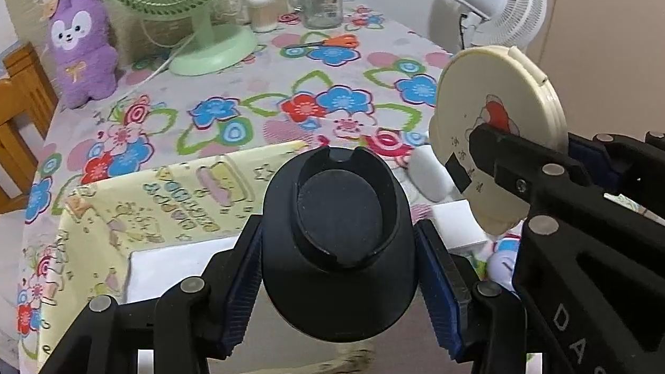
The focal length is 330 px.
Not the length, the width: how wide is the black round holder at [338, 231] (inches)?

Close to 2.0 in.

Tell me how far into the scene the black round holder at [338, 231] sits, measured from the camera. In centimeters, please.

Estimated at 10.2 cm.

